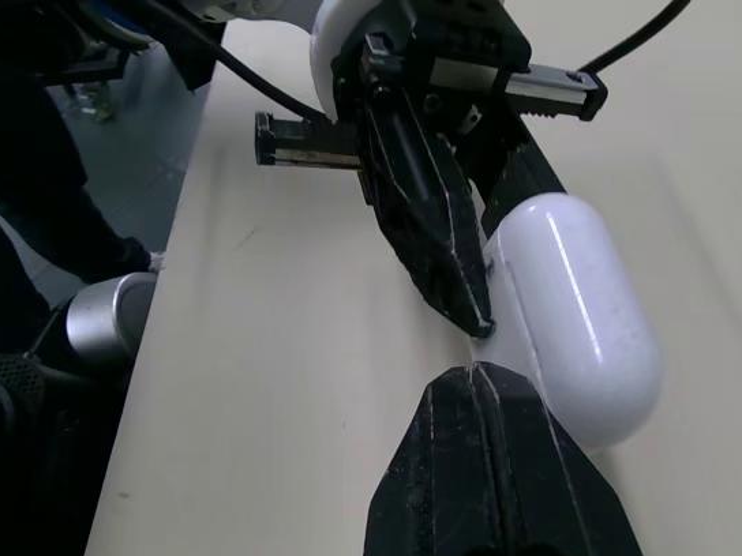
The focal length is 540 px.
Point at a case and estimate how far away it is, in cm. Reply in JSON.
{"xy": [581, 315], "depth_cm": 9.8}
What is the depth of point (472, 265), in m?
0.116
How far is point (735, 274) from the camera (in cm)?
24.5
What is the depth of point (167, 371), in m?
0.242
